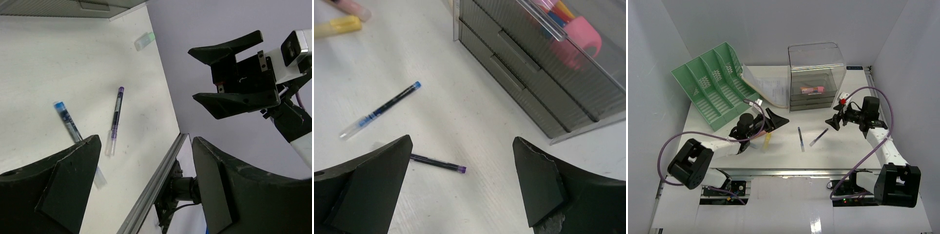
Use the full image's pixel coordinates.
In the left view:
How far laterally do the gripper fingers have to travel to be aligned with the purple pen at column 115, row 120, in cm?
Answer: Left: 6.3 centimeters
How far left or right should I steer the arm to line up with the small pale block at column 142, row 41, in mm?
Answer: Left: 23 millimeters
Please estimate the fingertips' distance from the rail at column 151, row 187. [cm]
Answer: Around 32.6 centimeters
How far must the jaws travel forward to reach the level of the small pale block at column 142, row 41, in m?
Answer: Around 0.390 meters
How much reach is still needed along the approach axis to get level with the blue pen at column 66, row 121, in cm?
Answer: Around 7.6 centimeters
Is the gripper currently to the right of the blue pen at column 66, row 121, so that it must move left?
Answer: Yes
